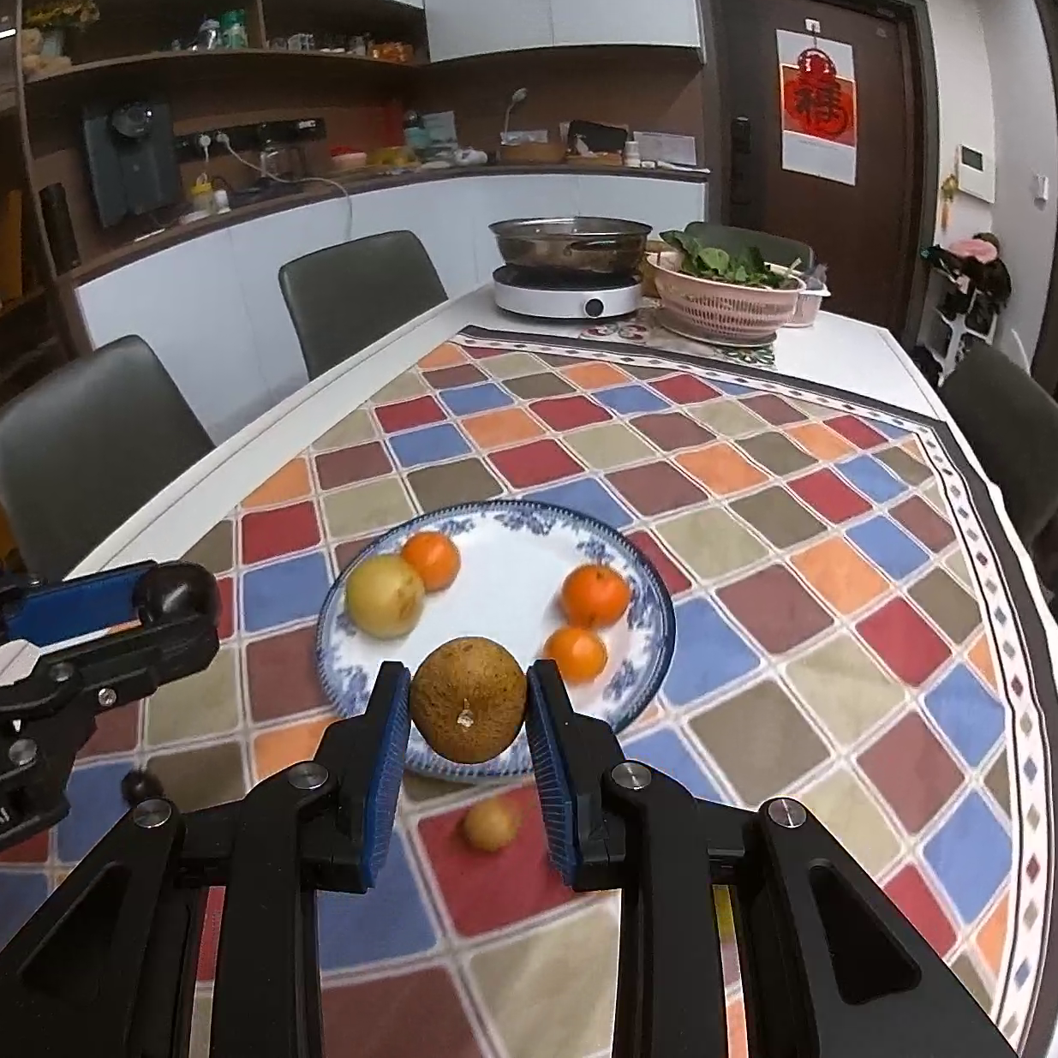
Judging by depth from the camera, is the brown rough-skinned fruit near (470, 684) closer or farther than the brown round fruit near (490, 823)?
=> Closer.
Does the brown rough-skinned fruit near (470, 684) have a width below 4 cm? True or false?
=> True.
